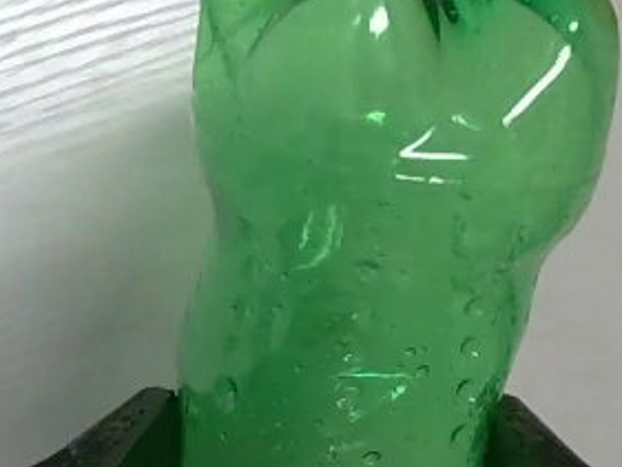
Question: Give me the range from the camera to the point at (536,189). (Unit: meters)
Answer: 0.108 meters

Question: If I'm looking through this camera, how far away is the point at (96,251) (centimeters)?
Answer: 22.2 centimeters

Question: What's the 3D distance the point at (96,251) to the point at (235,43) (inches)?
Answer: 5.1 inches

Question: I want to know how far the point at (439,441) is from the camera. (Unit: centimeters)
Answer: 11.7 centimeters

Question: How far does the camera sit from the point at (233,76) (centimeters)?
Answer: 10.4 centimeters

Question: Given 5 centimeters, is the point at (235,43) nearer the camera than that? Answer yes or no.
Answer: no

